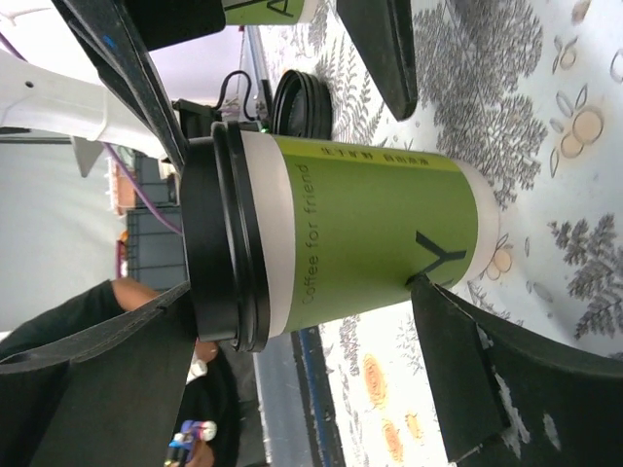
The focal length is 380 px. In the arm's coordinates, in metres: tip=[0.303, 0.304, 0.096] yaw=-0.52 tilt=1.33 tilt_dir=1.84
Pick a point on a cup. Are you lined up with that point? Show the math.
Cup: at (370, 234)
Spot straight below the gripper: (468, 273)
Gap right in the picture ≈ 0.021 m, after correcting for the viewing angle (in raw pixels, the point is left of the landing spot)
Gap up in the picture ≈ 0.021 m
Picture right, in the arm's axes = (cos(yaw), sin(yaw)) = (cos(-0.52), sin(-0.52)) = (0.868, -0.497)
Picture up, in the arm's axes = (-sin(yaw), cos(yaw)) = (0.497, 0.868)
Move = gap right × picture right + gap up × picture up = 0.021 × (0.868, -0.497) + 0.021 × (0.497, 0.868) = (0.029, 0.008) m
New position = tip + move = (0.303, 0.304) + (0.029, 0.008) = (0.332, 0.312) m
Distance to move = √(0.029² + 0.008²) = 0.030 m
Lined up (within 0.02 m)? 0.030 ≥ 0.02, so no
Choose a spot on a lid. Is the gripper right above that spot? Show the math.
Lid: at (209, 244)
Spot straight below the gripper: (468, 273)
Gap right in the picture ≈ 0.020 m, after correcting for the viewing angle (in raw pixels, the point is left of the landing spot)
Gap up in the picture ≈ 0.021 m
Picture right, in the arm's axes = (cos(yaw), sin(yaw)) = (cos(-0.52), sin(-0.52)) = (0.868, -0.497)
Picture up, in the arm's axes = (-sin(yaw), cos(yaw)) = (0.497, 0.868)
Move = gap right × picture right + gap up × picture up = 0.020 × (0.868, -0.497) + 0.021 × (0.497, 0.868) = (0.028, 0.008) m
New position = tip + move = (0.303, 0.304) + (0.028, 0.008) = (0.331, 0.312) m
Distance to move = √(0.028² + 0.008²) = 0.029 m
Lined up (within 0.02 m)? 0.029 ≥ 0.02, so no
